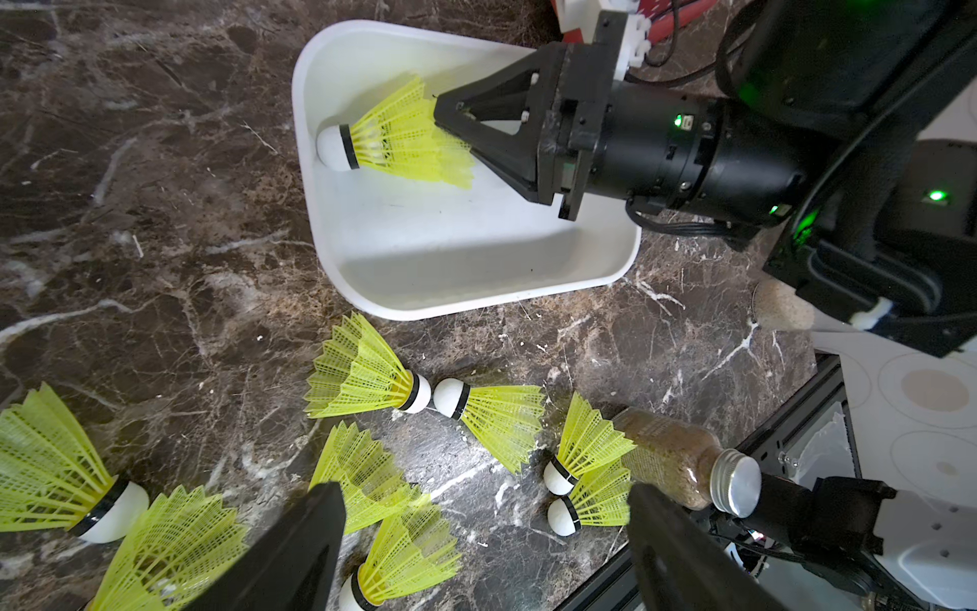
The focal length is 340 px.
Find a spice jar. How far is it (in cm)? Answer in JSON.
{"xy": [677, 459], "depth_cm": 27.3}
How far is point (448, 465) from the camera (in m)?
0.275
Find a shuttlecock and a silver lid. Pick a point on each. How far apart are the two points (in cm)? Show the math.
Shuttlecock: at (592, 444), depth ~ 28.1 cm
Silver lid: at (734, 482), depth ~ 24.6 cm
Difference across the image ~ 9.3 cm
Depth difference = 28.1 - 24.6 = 3.5 cm
Total distance = sqrt(difference across the image**2 + depth difference**2) = sqrt(9.3**2 + 3.5**2) = 9.9 cm
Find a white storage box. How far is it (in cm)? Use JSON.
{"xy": [425, 249], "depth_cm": 26.9}
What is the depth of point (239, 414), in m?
0.218
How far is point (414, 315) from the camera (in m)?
0.199
